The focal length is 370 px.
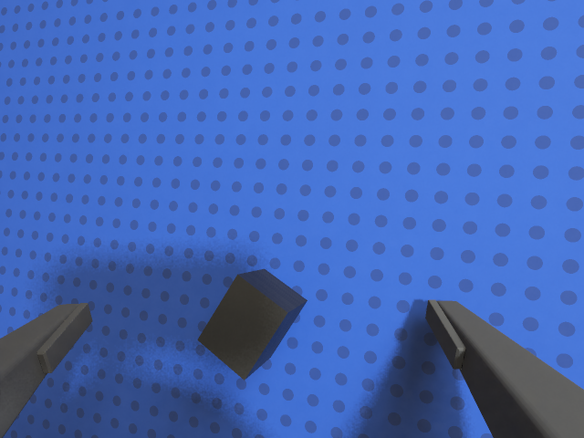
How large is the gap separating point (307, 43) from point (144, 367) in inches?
5.36

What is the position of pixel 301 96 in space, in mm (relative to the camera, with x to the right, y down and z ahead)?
(3, -43, 130)

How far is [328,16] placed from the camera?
0.128m

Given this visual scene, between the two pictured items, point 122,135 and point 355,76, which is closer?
point 355,76

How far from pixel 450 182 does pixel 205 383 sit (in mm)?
110

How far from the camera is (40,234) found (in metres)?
0.163

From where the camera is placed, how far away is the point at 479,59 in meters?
0.113

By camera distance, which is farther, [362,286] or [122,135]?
[122,135]

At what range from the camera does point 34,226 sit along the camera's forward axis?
0.539ft

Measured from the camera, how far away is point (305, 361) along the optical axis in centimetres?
12.4

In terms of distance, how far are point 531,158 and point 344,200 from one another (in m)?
0.056

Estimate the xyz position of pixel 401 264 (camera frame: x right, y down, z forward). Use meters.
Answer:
(0.035, 0.014, 0.117)

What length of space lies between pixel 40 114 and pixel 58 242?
59 millimetres

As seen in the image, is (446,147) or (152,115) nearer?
(446,147)

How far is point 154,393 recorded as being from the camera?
0.141 m

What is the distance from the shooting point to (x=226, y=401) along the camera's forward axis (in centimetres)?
13.2

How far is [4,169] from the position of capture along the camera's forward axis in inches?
6.76

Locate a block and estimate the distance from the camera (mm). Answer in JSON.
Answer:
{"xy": [251, 321], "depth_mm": 108}
